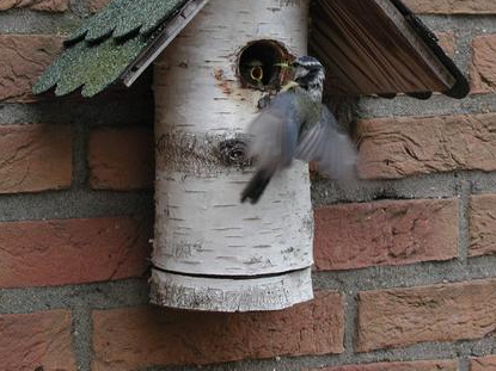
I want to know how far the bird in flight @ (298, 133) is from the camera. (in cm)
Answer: 123.4 cm
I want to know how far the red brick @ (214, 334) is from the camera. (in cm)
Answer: 137.2 cm
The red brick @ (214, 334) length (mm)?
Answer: 207 mm
